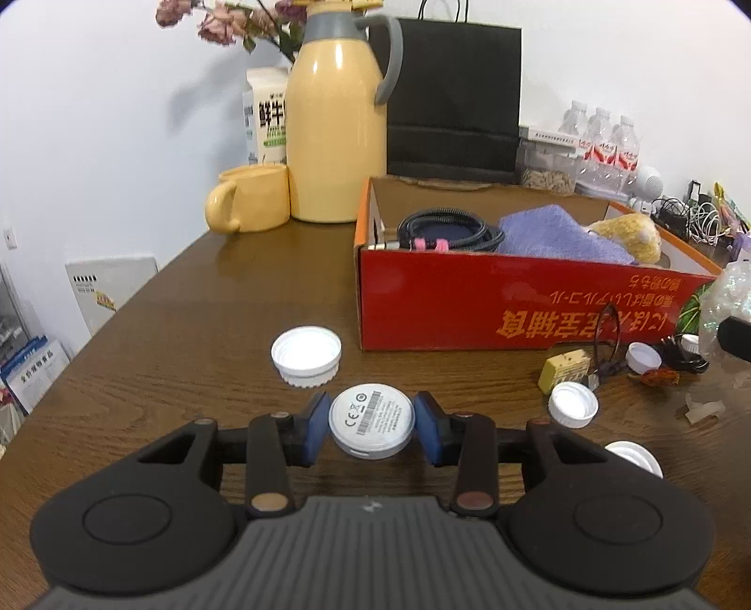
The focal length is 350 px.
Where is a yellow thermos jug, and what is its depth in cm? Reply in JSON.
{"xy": [337, 94], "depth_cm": 36.4}
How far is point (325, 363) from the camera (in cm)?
19.4
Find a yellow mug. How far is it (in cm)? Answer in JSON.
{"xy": [249, 198], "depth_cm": 40.8}
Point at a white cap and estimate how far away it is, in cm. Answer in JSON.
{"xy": [306, 354], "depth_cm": 19.9}
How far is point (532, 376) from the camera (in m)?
0.203
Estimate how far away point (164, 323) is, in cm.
25.6
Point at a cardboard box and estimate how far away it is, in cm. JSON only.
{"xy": [416, 299], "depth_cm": 20.1}
